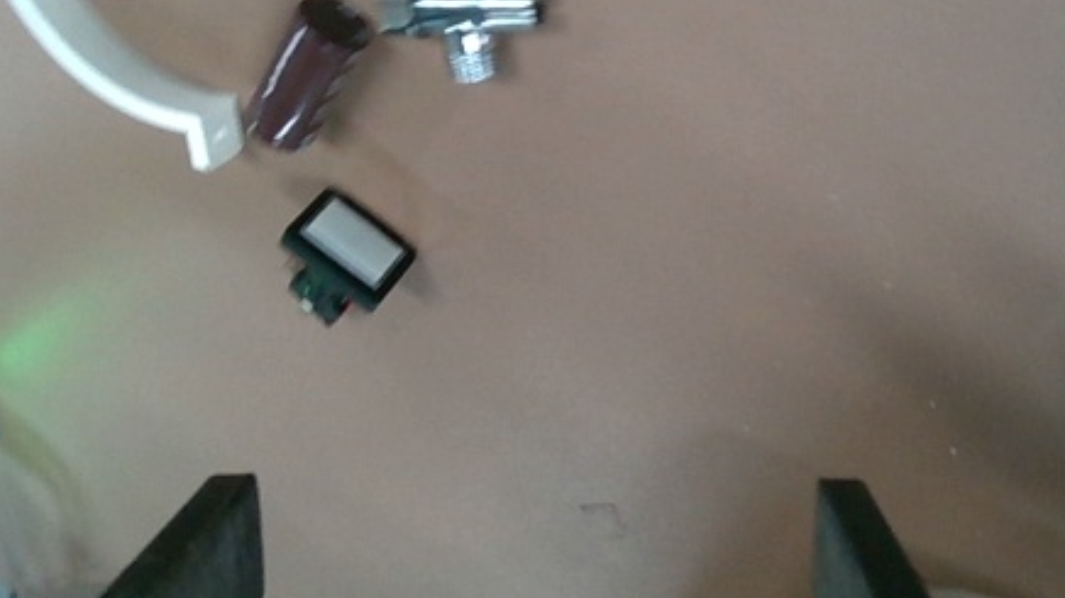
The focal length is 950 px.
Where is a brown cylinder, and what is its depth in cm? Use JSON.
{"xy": [326, 40], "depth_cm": 34.9}
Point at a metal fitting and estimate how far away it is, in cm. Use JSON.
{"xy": [482, 3], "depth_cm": 32.9}
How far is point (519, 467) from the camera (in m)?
0.471
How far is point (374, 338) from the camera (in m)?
0.457
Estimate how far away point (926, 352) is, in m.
0.367
